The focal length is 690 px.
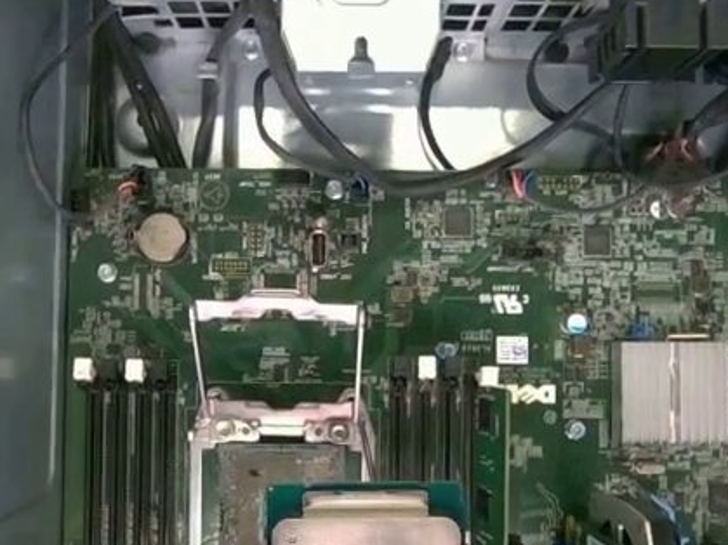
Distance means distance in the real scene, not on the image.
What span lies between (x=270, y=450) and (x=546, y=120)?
18.5 cm

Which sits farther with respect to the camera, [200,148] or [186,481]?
[200,148]

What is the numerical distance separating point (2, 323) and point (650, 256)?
253 millimetres

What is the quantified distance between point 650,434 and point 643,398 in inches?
0.58

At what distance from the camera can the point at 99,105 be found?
0.998 ft

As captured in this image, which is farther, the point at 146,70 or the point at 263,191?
the point at 146,70

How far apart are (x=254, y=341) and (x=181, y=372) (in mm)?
33

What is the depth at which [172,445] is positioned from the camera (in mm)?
275

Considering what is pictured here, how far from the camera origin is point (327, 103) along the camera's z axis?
0.308 metres

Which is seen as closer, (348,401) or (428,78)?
(348,401)

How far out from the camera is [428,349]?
0.285 meters

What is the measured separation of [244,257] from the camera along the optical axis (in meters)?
0.286

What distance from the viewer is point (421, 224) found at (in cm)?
29.1

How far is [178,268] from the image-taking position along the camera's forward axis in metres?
0.284

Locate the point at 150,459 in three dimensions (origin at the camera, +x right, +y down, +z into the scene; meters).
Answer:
(-0.088, 0.076, 0.274)

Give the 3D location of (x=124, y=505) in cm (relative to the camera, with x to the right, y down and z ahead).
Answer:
(-9.8, 9.5, 27.1)

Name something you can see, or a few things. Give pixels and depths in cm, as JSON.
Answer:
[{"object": "cpu cover", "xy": [278, 309], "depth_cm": 28.4}]

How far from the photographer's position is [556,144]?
12.16 inches
